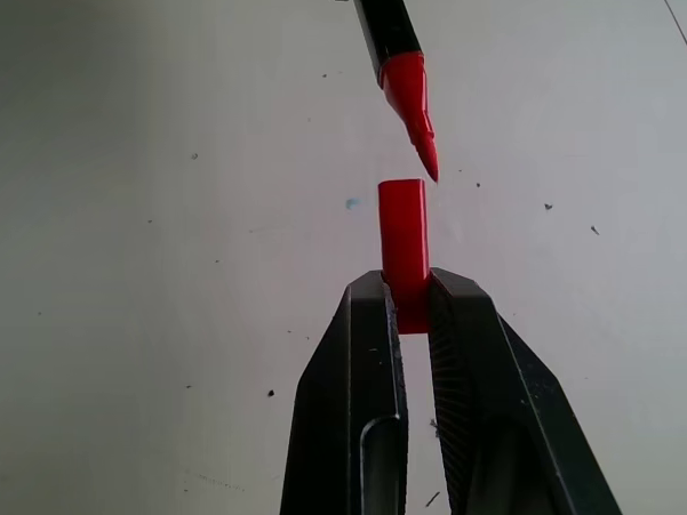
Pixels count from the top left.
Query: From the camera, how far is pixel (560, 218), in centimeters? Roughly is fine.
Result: Roughly 18 cm.
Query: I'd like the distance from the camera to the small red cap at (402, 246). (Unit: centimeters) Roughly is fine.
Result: Roughly 9 cm.
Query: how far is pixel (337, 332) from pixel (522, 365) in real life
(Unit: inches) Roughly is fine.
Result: Roughly 1 in.
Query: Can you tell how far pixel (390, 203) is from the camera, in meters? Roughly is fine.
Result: Roughly 0.10 m.
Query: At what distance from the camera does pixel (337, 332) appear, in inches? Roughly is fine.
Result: Roughly 3 in.
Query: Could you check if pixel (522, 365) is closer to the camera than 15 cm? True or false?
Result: True.
